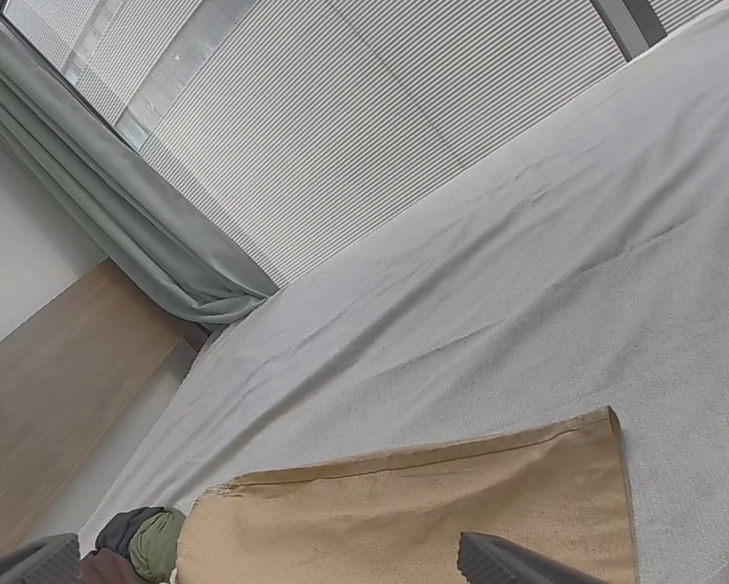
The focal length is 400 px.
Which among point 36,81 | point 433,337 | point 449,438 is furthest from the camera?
point 36,81

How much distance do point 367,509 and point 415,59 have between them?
3.605ft

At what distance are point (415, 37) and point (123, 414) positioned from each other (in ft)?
4.504

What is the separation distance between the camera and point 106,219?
44.63 inches

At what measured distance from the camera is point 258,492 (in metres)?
0.442

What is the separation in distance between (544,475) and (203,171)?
4.319 feet

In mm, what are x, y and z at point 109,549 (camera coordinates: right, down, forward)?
(-361, 378, 442)

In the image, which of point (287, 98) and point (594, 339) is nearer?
point (594, 339)

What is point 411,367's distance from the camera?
48.1 cm

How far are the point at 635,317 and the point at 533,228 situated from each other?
25.9cm

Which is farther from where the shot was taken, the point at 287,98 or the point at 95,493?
the point at 287,98

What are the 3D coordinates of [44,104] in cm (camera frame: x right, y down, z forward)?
(-97.7, -63.9, 97.9)

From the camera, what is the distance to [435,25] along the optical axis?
39.39 inches

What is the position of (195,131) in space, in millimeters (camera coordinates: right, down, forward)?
(-526, -538, 1208)

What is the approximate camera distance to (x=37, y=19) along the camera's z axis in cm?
102.9

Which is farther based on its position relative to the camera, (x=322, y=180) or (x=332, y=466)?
(x=322, y=180)

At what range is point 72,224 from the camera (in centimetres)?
120.6

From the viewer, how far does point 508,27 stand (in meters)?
0.979

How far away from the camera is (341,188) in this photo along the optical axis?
123.7cm

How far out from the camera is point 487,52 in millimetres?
1015

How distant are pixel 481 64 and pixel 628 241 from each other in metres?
0.836

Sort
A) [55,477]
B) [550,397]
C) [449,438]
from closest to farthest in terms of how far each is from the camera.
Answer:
[550,397] → [449,438] → [55,477]

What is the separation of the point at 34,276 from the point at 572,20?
5.617 ft
